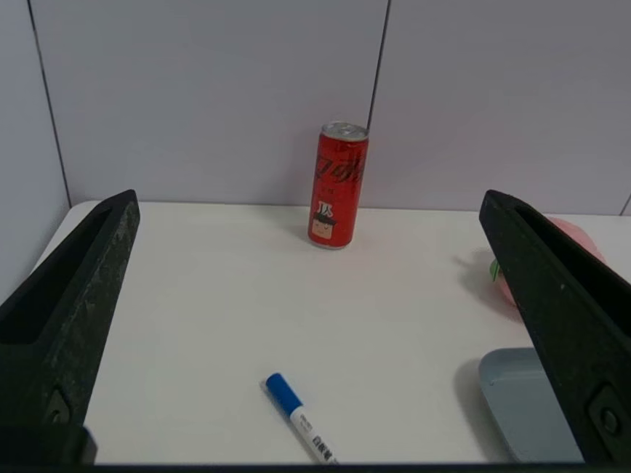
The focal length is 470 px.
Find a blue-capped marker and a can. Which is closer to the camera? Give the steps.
Blue-capped marker: pixel (282, 394), depth ≈ 38.6 cm
Can: pixel (340, 150), depth ≈ 51.2 cm
Compare the depths: 38.6 < 51.2
Closer to the camera: blue-capped marker
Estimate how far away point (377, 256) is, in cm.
57.9
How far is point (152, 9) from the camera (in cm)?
53.4
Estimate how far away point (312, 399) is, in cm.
40.0
